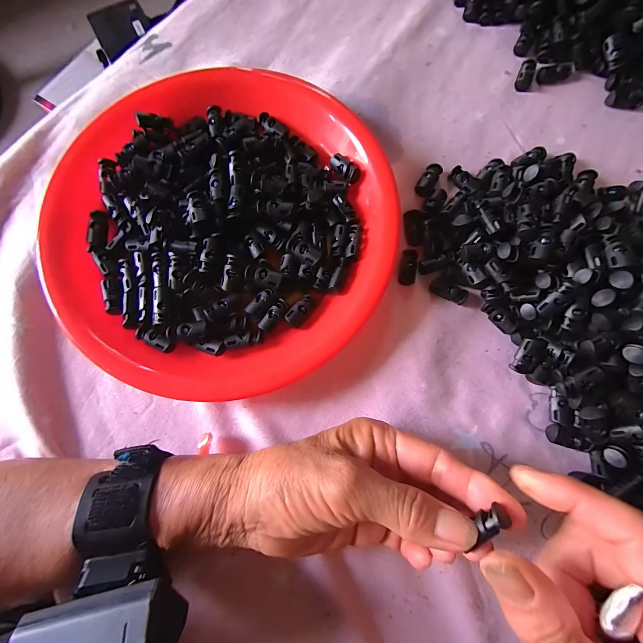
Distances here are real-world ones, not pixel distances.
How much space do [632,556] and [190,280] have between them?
26.7 cm

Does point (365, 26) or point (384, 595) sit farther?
point (365, 26)

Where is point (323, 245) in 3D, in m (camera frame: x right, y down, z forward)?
(0.002, -0.060, 0.235)

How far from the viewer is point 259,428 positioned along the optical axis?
21.6 cm

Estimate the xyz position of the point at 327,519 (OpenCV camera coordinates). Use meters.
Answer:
(0.003, 0.095, 0.145)

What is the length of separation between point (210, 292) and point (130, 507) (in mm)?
136

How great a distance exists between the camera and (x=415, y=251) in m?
0.24

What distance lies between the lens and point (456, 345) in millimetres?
230

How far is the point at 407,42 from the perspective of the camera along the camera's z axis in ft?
0.93

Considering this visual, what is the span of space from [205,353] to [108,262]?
103 mm

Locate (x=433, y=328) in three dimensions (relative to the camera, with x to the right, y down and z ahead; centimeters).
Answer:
(8.5, 0.6, 23.0)

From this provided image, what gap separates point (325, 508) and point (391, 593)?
0.11 metres

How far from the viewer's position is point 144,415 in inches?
8.64

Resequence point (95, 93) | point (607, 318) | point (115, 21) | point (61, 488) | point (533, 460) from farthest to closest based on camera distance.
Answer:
point (115, 21) > point (95, 93) > point (533, 460) > point (607, 318) > point (61, 488)

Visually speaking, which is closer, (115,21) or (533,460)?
(533,460)

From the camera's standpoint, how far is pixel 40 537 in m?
0.15

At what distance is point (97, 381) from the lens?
8.82 inches

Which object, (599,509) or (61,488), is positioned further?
(61,488)

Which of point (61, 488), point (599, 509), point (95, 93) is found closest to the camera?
point (599, 509)

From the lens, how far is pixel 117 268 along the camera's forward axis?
8.97 inches

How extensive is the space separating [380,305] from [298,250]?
0.241 feet

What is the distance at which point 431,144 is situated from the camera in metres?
0.27

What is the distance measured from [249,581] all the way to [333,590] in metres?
0.06
